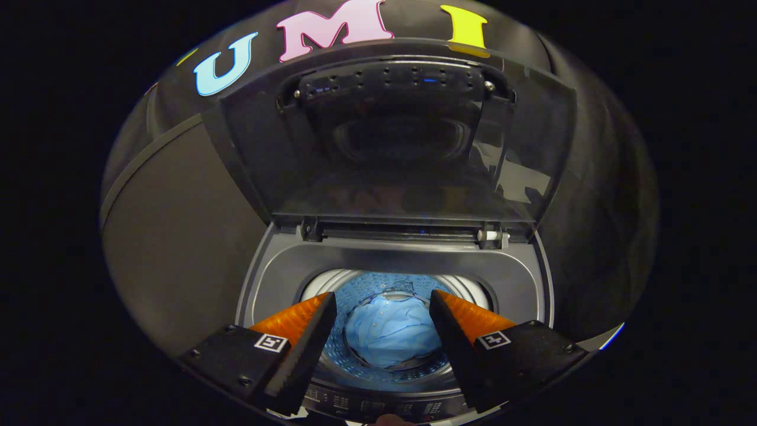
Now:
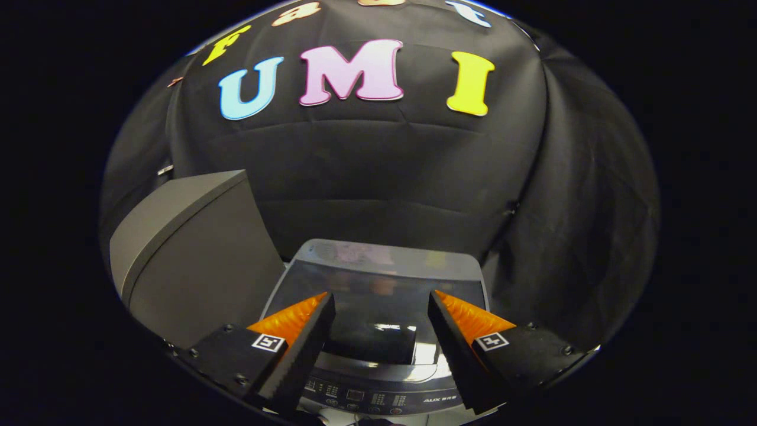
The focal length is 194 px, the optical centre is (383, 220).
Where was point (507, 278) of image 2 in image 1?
hidden
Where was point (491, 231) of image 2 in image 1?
hidden
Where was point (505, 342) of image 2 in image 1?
on the gripper
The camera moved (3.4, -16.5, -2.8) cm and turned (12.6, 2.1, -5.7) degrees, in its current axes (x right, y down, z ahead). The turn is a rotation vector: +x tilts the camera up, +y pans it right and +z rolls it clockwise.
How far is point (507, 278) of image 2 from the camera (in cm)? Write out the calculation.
Match in image 1: hidden, so can't triangulate
Depth by eye ≈ 66.7 cm
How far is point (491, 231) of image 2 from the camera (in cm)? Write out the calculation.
Match in image 1: hidden, so can't triangulate
Depth by eye ≈ 73.5 cm
